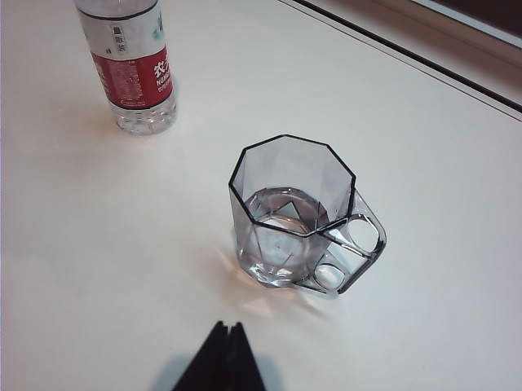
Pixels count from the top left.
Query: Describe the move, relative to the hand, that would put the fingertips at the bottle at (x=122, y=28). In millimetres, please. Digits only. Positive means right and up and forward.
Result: [-104, 41, 242]
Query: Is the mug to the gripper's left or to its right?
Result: right
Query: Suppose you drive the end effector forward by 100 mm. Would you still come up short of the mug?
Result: Yes.
